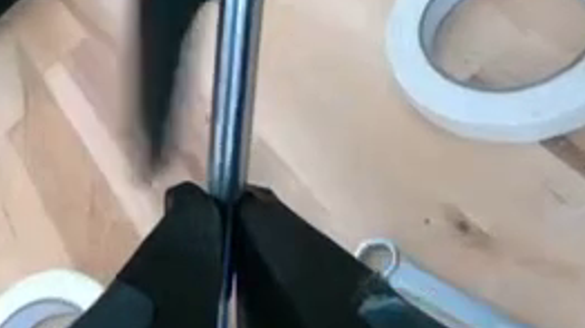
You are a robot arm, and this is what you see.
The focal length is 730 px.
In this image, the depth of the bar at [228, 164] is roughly 101 mm.
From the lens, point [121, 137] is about 444 mm away.
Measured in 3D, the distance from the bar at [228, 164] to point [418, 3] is 310 mm.
